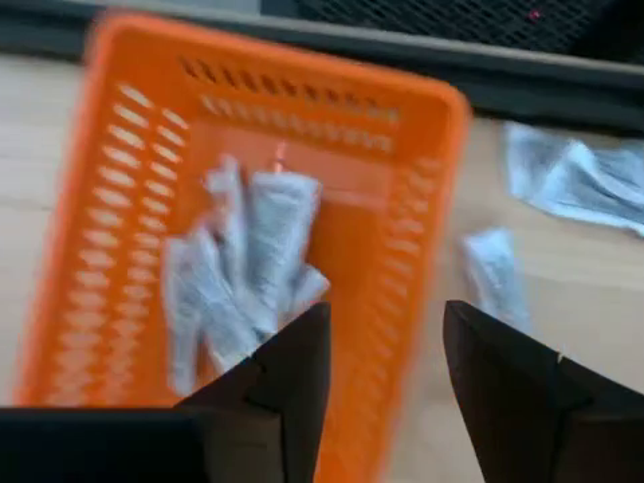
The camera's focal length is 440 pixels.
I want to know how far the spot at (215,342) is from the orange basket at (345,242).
Looks like 2.5 inches.
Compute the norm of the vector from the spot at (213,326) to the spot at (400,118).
Around 4.0 inches.
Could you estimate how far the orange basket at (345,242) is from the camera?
Roughly 6.9 inches.
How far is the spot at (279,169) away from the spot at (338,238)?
Roughly 1.4 inches.
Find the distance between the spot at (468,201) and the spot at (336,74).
Estimated: 3.1 inches.
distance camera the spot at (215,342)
Depth: 6.5 inches.
